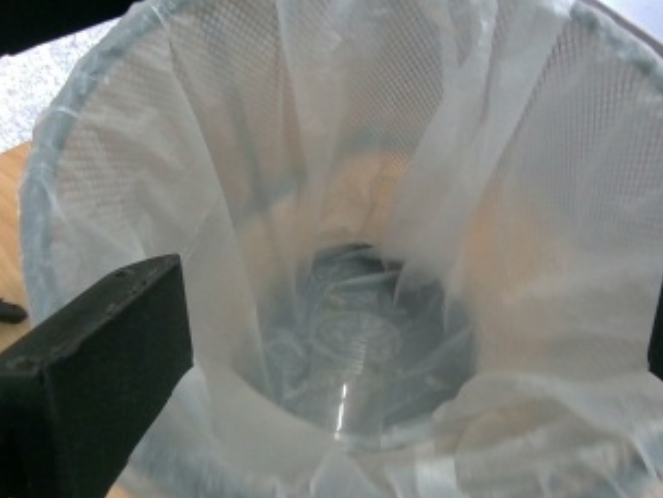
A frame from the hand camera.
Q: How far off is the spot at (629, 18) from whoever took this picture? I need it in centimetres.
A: 134
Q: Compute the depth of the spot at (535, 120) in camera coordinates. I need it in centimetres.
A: 22
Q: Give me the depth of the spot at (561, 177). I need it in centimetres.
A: 22
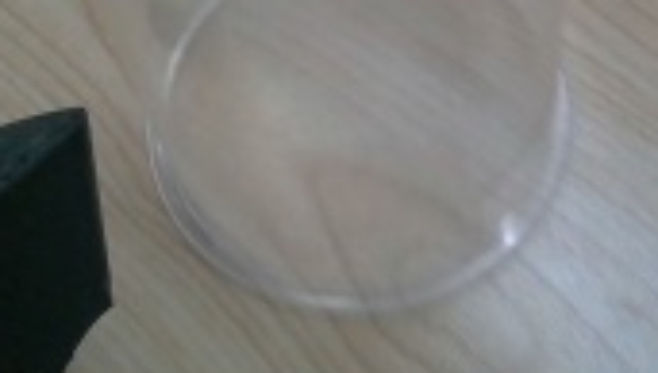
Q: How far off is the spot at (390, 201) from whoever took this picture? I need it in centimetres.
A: 13
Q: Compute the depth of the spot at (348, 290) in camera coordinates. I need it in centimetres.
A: 13
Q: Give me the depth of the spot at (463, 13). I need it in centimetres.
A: 15
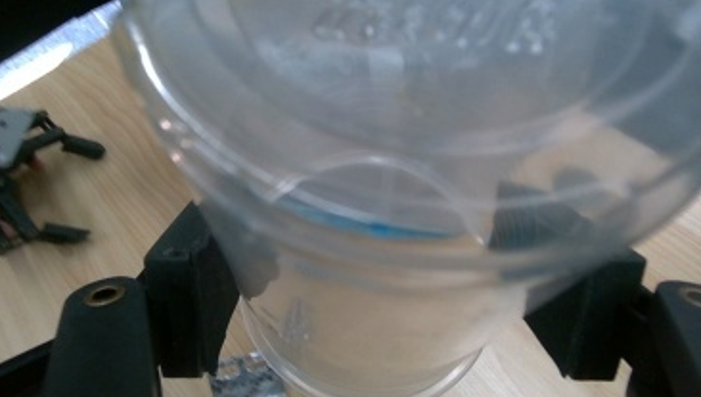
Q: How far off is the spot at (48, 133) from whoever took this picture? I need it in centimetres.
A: 41
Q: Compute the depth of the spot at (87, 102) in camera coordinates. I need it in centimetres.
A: 48
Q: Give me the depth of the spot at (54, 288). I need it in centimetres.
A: 38
